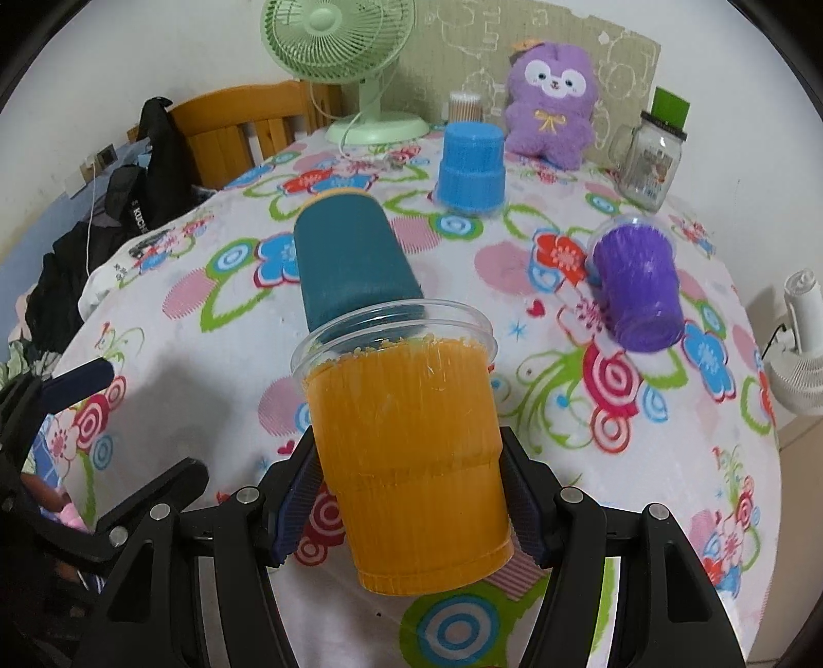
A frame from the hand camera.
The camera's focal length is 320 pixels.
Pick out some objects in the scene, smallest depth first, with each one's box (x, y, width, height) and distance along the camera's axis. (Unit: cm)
1. purple cup: [591, 216, 94, 137]; 16.4 cm
2. blue plastic cup: [435, 122, 71, 93]; 24.1 cm
3. toothpick container: [448, 91, 34, 32]; 39.5 cm
4. wooden chair: [170, 81, 171, 108]; 55.0 cm

